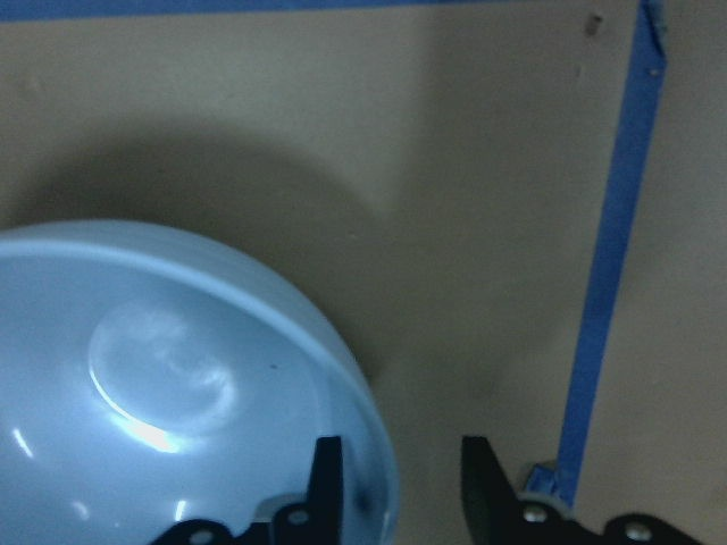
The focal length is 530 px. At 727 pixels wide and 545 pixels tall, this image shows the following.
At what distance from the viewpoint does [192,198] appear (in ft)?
0.49

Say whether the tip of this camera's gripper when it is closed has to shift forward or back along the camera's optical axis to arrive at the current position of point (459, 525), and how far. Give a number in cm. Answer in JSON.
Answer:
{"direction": "forward", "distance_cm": 5.5}

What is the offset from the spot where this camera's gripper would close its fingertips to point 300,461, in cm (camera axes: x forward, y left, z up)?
(0.5, 3.3, -0.1)

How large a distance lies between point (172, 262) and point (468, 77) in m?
0.09

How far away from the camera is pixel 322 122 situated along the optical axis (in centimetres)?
14.0

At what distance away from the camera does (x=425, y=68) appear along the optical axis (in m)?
0.14

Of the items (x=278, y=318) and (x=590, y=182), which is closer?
(x=278, y=318)

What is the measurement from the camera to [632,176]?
5.90 inches

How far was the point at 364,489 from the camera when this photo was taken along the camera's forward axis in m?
0.14

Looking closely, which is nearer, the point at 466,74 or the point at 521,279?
the point at 466,74

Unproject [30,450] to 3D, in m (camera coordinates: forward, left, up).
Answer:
(0.152, 0.099, -0.052)

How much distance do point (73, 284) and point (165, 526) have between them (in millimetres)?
86

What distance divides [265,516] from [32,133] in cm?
11.5

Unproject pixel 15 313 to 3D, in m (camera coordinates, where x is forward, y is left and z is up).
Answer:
(0.135, 0.091, -0.011)

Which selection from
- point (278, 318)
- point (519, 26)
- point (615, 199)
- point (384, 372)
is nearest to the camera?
point (278, 318)

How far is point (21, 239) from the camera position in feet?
0.31

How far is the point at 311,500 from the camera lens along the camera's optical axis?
11.9cm

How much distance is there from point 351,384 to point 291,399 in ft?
0.18

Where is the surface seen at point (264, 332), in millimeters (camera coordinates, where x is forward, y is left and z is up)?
(155, 31, -18)

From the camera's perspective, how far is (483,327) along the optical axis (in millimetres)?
171

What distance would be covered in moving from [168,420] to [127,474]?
0.02m

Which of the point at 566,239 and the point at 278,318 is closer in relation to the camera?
the point at 278,318

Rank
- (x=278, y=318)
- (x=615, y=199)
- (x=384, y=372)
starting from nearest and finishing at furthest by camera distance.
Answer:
(x=278, y=318)
(x=615, y=199)
(x=384, y=372)

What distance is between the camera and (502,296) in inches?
6.56

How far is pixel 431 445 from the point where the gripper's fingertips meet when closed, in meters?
0.04

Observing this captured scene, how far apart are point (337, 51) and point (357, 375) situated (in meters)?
0.08

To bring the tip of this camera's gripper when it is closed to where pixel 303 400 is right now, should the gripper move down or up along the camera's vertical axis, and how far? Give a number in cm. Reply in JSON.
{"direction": "up", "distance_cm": 1.9}
